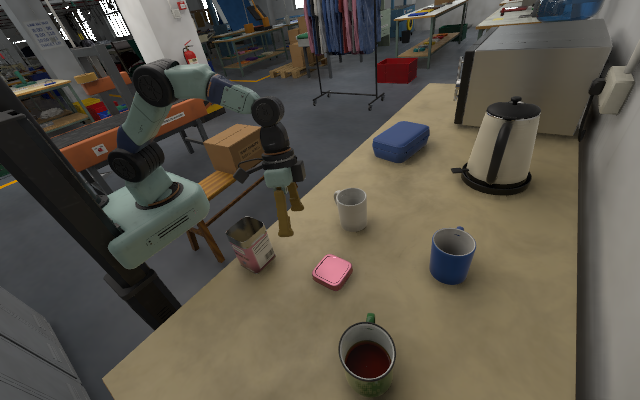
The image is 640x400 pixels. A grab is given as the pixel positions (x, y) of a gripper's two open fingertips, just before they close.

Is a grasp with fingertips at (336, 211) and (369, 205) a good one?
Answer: Yes

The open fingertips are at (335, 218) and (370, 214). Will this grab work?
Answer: No

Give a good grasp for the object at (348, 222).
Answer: [[335, 207], [368, 204]]

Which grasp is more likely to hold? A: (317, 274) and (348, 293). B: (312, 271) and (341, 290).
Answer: B

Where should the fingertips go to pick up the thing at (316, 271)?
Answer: [[309, 277], [343, 289]]

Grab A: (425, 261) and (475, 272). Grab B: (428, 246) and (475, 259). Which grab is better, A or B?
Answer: B

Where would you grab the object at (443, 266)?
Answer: [[428, 245], [476, 257]]

